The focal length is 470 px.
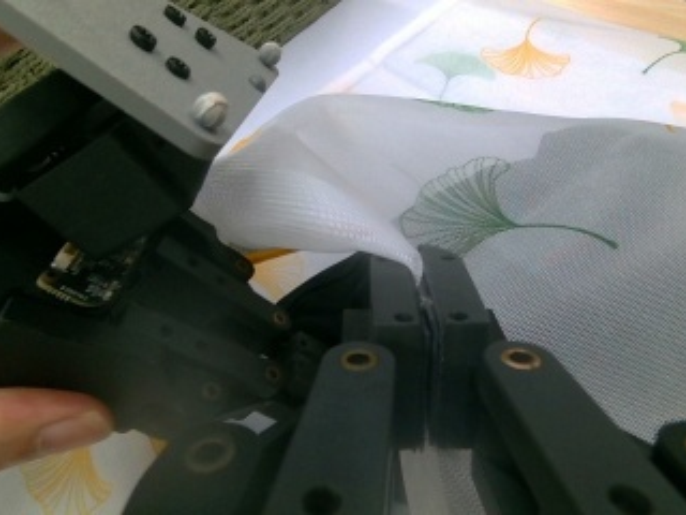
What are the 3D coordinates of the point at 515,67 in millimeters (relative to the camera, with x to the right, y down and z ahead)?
(110, -121, 289)

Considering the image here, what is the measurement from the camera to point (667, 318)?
14.9 centimetres

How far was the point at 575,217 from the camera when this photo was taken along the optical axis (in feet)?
0.60

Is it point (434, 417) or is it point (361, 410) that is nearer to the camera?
point (361, 410)

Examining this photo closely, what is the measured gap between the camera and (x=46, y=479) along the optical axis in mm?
217

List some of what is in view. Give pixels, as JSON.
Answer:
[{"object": "mesh bag", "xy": [603, 215]}]

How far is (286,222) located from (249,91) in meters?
0.05

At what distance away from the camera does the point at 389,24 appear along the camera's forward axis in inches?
13.53

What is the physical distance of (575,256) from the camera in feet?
0.56

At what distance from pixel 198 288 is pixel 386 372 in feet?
0.24

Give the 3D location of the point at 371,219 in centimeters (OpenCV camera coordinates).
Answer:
(0.9, -1.1, 13.5)

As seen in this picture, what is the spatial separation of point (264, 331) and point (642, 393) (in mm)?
119

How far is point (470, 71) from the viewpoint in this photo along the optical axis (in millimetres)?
295

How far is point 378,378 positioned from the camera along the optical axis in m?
0.07

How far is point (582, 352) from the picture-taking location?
0.15m

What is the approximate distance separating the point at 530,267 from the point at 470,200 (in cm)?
4.2

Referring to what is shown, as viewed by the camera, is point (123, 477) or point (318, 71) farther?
point (318, 71)

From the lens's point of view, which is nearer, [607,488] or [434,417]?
[607,488]
